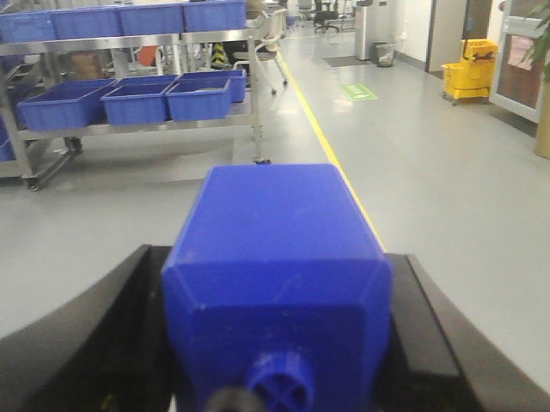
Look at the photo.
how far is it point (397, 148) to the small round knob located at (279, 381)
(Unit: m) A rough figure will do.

about 3.04 metres

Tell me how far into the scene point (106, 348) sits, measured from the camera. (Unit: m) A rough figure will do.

about 0.08 metres

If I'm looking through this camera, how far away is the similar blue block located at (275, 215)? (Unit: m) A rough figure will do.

about 0.10 metres

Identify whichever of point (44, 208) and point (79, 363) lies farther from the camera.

point (44, 208)

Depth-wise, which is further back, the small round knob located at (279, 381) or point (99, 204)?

point (99, 204)

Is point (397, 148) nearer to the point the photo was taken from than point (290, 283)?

no

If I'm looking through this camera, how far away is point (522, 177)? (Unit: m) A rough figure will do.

about 2.47 metres

